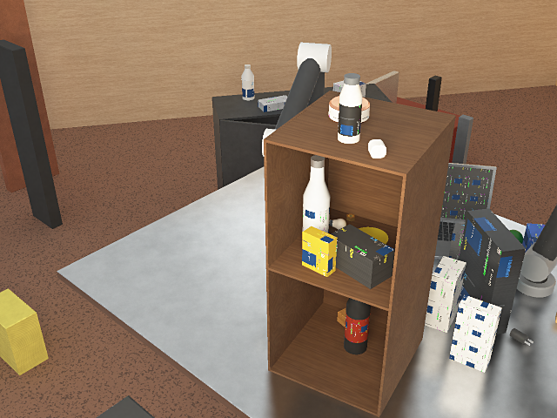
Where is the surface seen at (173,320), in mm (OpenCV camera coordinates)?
(-286, 305, 1769)

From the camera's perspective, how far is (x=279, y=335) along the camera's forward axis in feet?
5.260

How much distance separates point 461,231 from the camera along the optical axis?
6.023 feet

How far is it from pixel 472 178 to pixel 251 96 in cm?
146.0

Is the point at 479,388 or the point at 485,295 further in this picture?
the point at 485,295

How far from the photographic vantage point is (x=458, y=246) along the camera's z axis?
6.045 ft

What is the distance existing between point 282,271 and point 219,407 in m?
1.448

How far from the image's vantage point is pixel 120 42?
4806 millimetres

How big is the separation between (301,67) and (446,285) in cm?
75.8

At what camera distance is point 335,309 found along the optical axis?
1.797 meters

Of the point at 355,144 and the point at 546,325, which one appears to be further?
the point at 546,325

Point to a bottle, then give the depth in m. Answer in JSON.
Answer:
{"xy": [317, 198], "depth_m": 1.410}

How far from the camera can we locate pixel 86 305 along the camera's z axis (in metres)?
3.240

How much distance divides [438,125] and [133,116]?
4106 mm

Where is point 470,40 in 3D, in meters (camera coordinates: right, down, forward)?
(1.595, -1.400, 5.387)

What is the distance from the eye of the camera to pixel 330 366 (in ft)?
5.295

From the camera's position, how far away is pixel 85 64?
4.835m

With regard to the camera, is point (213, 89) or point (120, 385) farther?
point (213, 89)
